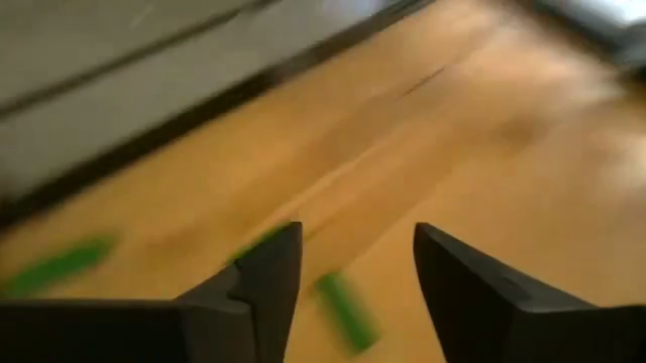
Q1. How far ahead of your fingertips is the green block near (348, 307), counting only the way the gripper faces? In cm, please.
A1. The green block near (348, 307): 16.6 cm.

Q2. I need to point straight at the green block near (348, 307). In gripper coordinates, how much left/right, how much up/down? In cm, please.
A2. It's 1.2 cm right and 16.9 cm down.

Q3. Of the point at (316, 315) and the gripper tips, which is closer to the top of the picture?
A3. The gripper tips are closer to the top edge than the point at (316, 315).

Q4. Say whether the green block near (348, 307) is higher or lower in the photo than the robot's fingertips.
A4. In the photo, the green block near (348, 307) appears lower than the robot's fingertips.

